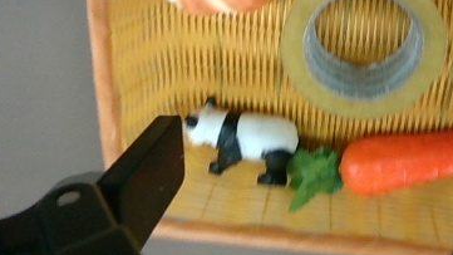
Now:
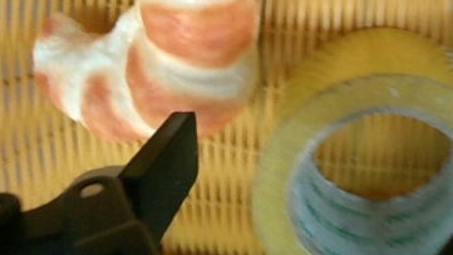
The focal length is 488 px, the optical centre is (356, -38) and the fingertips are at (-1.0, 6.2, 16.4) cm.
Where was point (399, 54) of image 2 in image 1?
out of view
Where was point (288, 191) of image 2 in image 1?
[303, 40]
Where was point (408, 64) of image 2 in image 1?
out of view
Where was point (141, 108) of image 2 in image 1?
out of view
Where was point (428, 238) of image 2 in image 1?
[390, 79]
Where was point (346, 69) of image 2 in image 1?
out of view
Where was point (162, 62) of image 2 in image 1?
out of view
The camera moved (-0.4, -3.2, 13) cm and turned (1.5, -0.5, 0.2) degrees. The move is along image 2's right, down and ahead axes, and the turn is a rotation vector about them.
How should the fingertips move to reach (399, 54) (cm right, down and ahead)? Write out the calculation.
Same point in image 1: out of view, so can't triangulate
Estimated depth ≈ 20.2 cm
Right of the camera = (x - centre x) * depth / focal length = (399 - 356) * 20.2 / 488 = 1.8 cm
Down from the camera = (y - centre y) * depth / focal length = (54 - (-38)) * 20.2 / 488 = 3.8 cm
Offset = (right, down, depth) - fingertips = (1.8, 3.8, 20.2) - (-1.0, 6.2, 16.4) = (2.8, -2.4, 3.8) cm
Would closing now pinch that exact spot? no
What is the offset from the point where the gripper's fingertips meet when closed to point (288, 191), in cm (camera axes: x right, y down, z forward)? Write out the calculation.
Same point in image 1: (303, 40)
Lens distortion: small
Without the rotation = (303, 40) rotated by (-1.5, 0.5, -0.2) degrees = (307, 53)
Shift in y = 53 - 191 = -138 px
Pixels from centre = 53 - (-38) = 91 px
Depth = (focal length * move down - pixels from centre * move ahead) / shift = (488 * (-3.2) - 91 * 13) / (-138) = (-1561.6 - 1183) / (-138) = -2744.6 / (-138) = 19.9 cm
Right of the camera = (x - centre x) * depth / focal length = (288 - 356) * 19.9 / 488 = -2.8 cm
Down from the camera = (y - centre y) * depth / focal length = (191 - (-38)) * 19.9 / 488 = 9.3 cm
Offset = (right, down, depth) - fingertips = (-2.8, 9.3, 19.9) - (-1.0, 6.2, 16.4) = (-1.8, 3.1, 3.5) cm
Would closing now pinch that exact spot? no
